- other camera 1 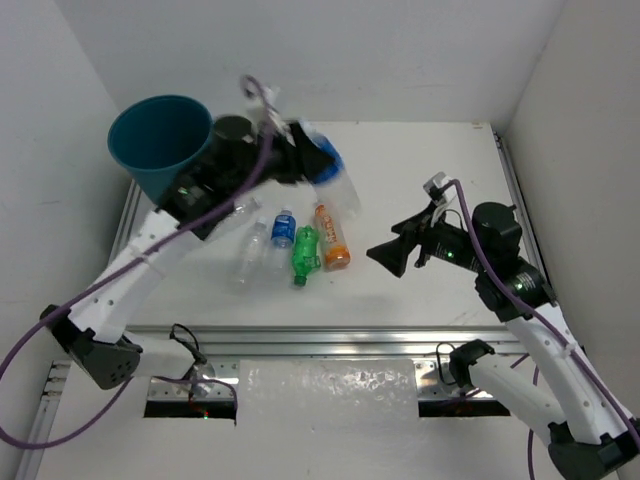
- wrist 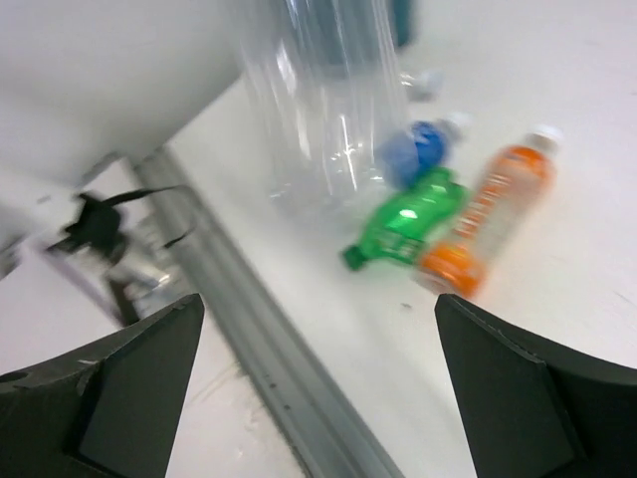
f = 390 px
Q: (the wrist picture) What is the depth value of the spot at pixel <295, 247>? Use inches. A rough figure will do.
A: 21 inches
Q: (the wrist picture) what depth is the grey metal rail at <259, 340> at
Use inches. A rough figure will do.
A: 19 inches
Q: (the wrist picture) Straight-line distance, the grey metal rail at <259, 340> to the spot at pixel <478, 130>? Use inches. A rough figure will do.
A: 15 inches
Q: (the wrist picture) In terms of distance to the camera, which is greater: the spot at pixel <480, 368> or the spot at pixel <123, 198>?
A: The spot at pixel <123, 198>
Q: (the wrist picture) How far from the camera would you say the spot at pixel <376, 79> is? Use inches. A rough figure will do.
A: 23 inches
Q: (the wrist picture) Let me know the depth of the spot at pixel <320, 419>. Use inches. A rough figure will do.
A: 17 inches
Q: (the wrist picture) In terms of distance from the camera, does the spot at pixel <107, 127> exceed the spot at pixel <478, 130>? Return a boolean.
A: True
